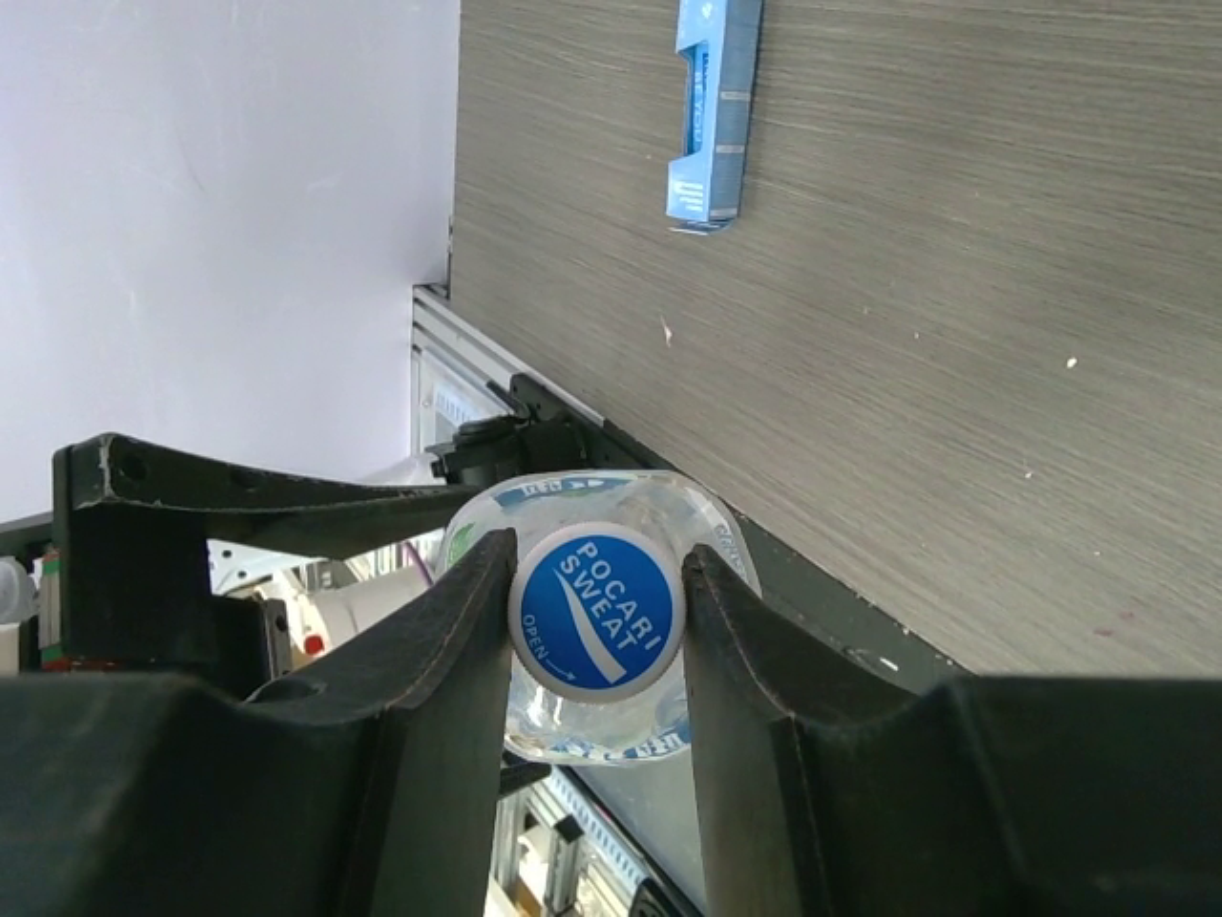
> For a 60 mm opening, is the blue label near (596, 597) narrow enough? True or false?
True
> Which is the more distant of the small blue box and the bottle near (604, 535)?
The small blue box
